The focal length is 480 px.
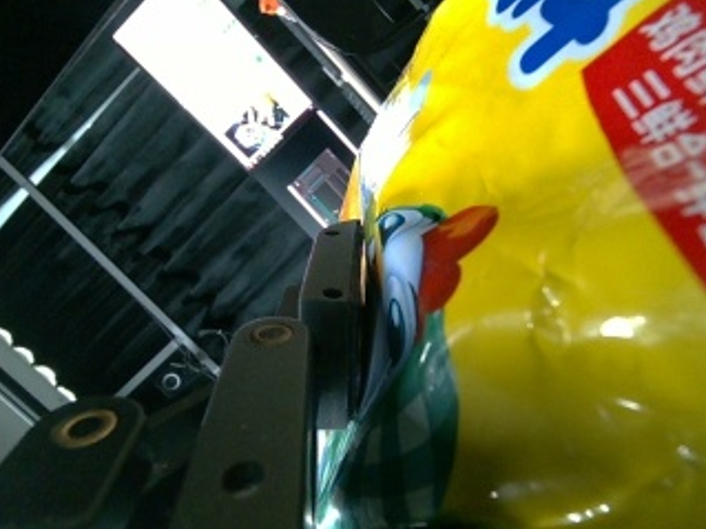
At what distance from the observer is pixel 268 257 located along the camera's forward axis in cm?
240.3

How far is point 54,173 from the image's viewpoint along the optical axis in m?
2.510

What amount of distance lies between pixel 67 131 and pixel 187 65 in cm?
92.3

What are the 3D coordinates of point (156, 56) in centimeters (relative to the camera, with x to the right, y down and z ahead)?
(-77.8, -82.7, 194.9)

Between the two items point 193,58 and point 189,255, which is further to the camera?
point 189,255

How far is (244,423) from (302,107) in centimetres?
196.0

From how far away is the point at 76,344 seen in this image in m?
2.607

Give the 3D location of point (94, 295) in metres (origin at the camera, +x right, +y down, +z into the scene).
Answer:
(-1.332, 0.160, 2.559)

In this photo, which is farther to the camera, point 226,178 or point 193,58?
point 226,178

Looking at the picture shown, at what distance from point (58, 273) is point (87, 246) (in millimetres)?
220

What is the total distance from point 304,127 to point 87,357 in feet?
5.698

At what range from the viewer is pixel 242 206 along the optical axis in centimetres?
239.4

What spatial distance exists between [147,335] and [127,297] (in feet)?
0.717

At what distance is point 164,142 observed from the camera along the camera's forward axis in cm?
241.3

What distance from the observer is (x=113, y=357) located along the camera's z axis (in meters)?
2.597

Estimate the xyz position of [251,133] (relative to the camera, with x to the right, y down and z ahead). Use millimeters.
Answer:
(-403, -523, 1950)

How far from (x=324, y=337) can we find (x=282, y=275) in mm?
2348

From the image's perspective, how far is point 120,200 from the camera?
2.479 meters

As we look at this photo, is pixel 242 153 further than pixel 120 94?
No

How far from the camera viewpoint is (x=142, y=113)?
239.3 cm

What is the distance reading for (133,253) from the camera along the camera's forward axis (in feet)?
8.237
